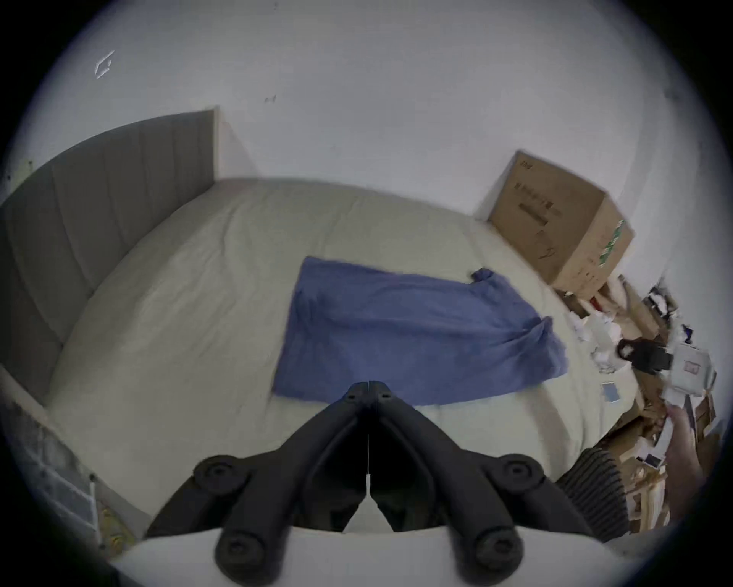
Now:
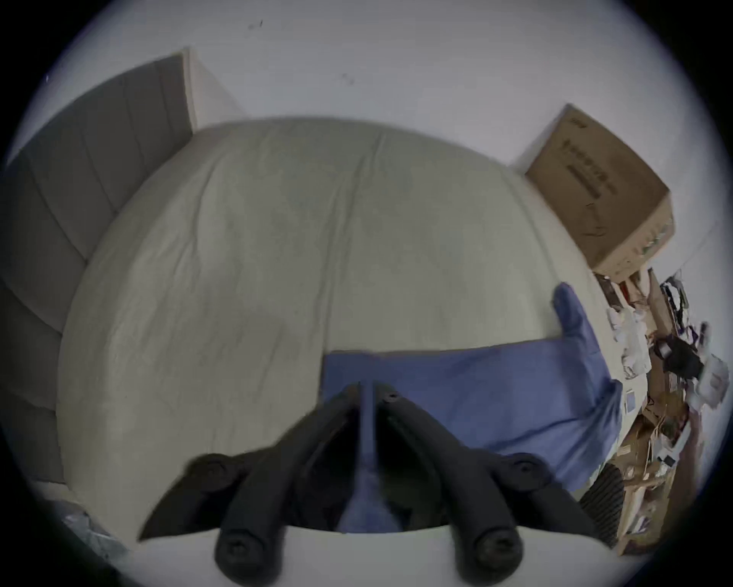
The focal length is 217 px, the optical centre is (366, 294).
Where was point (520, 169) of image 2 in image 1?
[481, 217]
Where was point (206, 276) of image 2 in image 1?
[232, 265]
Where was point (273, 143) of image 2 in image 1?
[279, 197]
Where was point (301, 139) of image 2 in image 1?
[299, 197]
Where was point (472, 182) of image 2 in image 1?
[426, 226]
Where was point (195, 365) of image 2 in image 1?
[216, 306]
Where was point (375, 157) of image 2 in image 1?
[350, 210]
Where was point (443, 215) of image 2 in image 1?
[393, 245]
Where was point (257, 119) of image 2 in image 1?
[268, 179]
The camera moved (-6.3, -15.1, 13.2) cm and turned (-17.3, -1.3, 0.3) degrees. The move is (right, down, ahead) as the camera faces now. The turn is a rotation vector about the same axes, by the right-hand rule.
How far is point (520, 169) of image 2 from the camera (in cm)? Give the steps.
Same point in image 1: (481, 217)
Lens distortion: too large to triangulate
Depth by eye ≈ 77.8 cm
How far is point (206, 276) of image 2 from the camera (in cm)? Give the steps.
Same point in image 1: (232, 265)
Lens distortion: too large to triangulate
Depth by eye ≈ 23.2 cm
